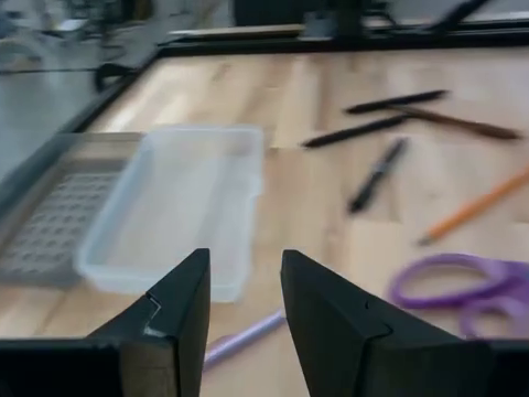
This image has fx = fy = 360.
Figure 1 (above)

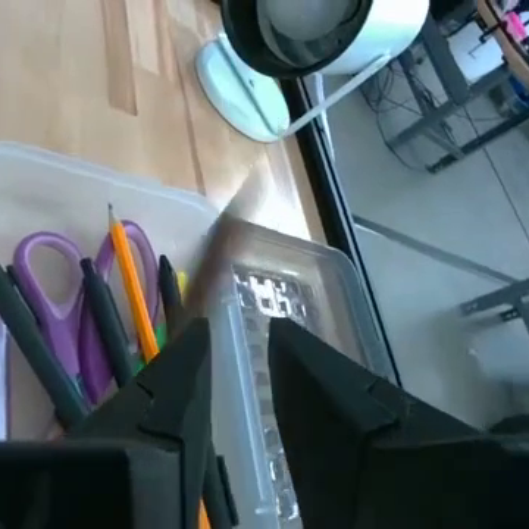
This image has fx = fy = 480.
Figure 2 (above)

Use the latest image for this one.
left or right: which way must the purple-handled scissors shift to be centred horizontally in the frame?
right
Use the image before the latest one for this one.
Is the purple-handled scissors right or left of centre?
right
